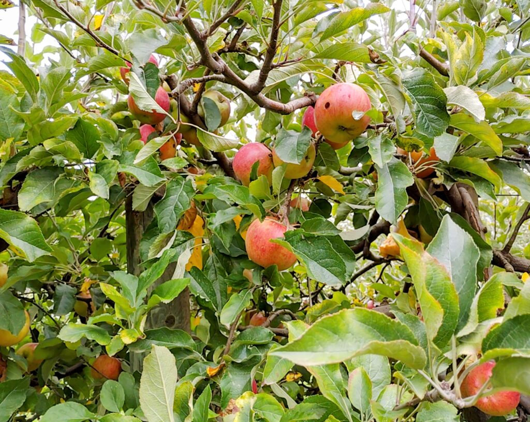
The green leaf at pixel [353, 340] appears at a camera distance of 434 millimetres.
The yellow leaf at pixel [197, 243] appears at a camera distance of 810 millimetres.
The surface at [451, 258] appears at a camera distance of 502 millimetres.
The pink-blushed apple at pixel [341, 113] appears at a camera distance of 706 millimetres.
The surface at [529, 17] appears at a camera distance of 883 millimetres.
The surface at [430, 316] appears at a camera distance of 452 millimetres.
